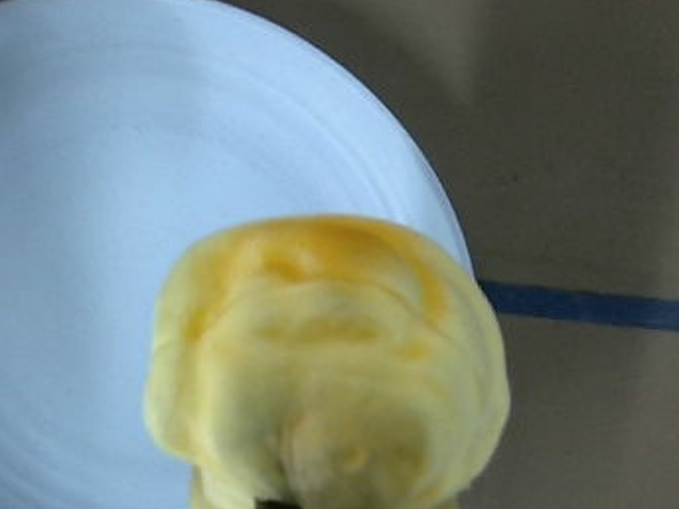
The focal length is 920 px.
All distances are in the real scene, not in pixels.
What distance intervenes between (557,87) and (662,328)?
81 mm

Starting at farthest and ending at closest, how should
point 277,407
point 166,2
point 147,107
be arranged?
1. point 147,107
2. point 166,2
3. point 277,407

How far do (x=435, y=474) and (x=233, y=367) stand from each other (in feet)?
0.126

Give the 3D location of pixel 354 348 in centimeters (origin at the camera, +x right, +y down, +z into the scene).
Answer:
(0.2, 1.6, 15.9)

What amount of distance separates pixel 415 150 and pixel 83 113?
100 millimetres

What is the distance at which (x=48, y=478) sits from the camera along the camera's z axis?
1.012ft

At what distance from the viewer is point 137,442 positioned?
306mm

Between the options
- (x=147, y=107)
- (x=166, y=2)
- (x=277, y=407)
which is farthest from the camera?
(x=147, y=107)

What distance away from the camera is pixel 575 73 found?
26.5cm

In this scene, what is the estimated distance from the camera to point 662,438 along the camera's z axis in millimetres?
301

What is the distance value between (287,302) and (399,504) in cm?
3.8

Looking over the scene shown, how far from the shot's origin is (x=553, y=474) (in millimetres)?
306

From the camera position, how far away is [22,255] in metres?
0.286

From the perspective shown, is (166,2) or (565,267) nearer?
(166,2)

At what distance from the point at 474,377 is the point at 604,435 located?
0.490 ft

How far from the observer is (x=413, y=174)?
0.257 metres

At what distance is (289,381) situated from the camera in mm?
157

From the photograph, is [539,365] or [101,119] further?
[539,365]

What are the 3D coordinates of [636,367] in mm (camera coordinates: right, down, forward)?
(91, 35, 294)

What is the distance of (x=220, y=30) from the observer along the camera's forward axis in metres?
0.249

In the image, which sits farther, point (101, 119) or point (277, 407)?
point (101, 119)

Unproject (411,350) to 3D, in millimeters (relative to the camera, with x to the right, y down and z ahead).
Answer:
(12, 17, 162)

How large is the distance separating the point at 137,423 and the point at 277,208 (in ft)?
0.293
